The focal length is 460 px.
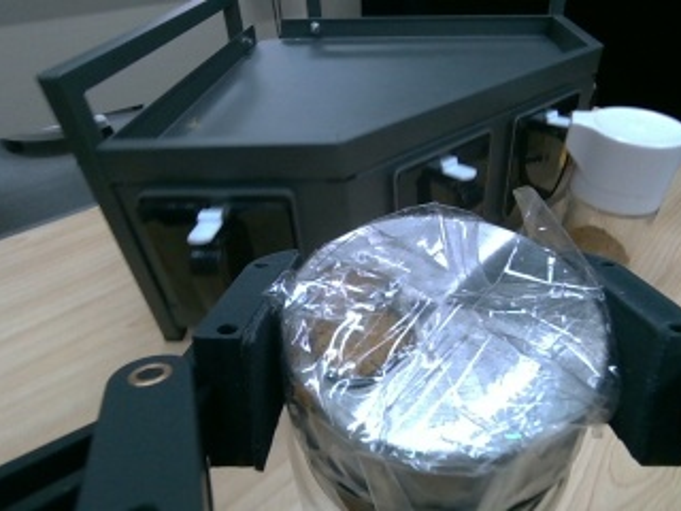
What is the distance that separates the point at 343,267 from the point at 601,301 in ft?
0.143

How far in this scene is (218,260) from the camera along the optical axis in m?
0.245

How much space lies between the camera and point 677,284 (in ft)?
1.180

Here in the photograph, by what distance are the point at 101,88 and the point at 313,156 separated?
5.055ft

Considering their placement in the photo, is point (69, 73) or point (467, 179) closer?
point (69, 73)

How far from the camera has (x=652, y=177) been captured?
0.283 metres

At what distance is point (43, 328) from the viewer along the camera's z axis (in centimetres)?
35.8

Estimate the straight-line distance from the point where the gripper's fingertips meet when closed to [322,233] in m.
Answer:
0.156

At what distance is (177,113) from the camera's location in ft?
1.113

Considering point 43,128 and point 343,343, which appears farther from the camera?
point 43,128

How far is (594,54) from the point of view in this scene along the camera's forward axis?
342 millimetres

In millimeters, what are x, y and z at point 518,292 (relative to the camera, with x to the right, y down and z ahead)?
(29, 6, 73)

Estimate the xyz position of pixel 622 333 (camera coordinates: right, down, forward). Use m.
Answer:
(0.047, 0.013, 0.073)

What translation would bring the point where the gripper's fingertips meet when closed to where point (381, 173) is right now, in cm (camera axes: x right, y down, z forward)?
(0.5, -5.4, 14.8)

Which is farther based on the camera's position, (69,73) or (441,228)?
(69,73)

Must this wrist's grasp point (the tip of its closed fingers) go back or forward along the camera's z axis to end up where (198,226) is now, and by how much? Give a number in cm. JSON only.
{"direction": "forward", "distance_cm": 13.6}

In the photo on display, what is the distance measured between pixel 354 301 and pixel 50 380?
320 mm

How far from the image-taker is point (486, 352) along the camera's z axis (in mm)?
66

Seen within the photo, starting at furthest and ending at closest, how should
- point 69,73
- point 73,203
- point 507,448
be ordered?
point 73,203, point 69,73, point 507,448

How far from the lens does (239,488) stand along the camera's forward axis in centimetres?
24.8

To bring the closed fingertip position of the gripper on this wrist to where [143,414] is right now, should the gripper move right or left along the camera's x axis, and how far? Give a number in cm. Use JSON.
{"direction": "left", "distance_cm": 4.4}

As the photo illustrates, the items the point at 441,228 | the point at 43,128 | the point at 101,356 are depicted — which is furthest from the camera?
the point at 43,128

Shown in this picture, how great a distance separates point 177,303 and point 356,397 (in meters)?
0.268

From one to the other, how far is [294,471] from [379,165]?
0.568 feet

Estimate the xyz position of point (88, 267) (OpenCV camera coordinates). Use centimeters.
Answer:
(-21.6, 1.0, 41.7)

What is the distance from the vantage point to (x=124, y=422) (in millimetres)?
59
